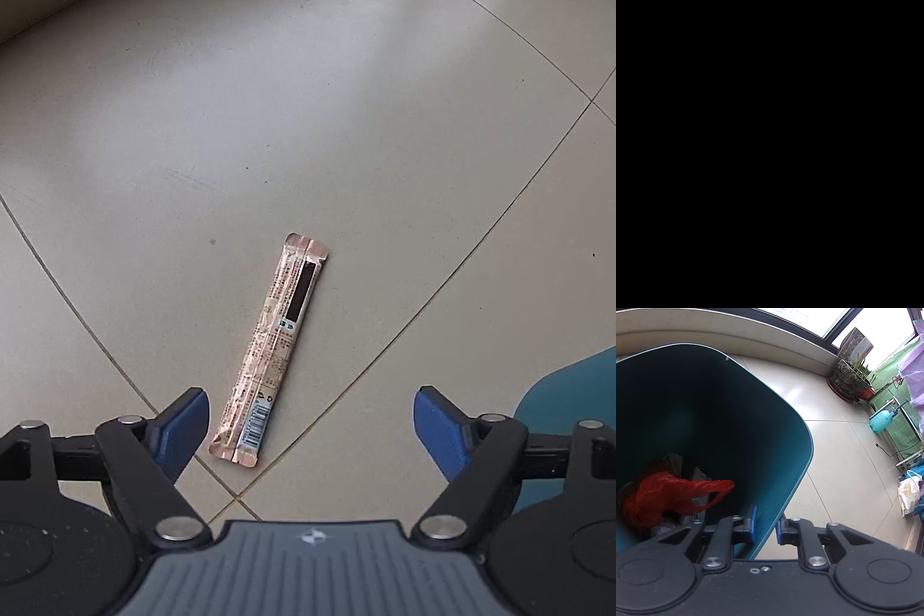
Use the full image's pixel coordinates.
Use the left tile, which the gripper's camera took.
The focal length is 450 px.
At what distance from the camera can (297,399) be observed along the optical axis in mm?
249

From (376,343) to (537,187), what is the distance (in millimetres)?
205

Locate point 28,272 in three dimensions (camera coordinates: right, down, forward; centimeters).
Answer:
(-17.4, -2.1, 24.1)

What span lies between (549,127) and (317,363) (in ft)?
1.068

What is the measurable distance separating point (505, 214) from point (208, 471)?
0.274 m

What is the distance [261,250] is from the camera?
0.272 m

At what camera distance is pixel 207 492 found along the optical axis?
0.225 m

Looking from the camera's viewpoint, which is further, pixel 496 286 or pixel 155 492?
pixel 496 286

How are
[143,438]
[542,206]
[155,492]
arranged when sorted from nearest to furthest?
[155,492] < [143,438] < [542,206]

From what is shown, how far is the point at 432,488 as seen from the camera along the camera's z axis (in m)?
0.247

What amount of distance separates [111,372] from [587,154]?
0.450m

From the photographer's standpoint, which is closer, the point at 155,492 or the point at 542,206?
the point at 155,492

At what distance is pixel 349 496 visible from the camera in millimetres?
237

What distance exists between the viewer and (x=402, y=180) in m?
0.307

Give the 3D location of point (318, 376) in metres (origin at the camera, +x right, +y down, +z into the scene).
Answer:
(0.006, 0.039, 0.255)

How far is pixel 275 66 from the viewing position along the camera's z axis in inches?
12.67

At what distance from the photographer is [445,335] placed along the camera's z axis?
0.276m
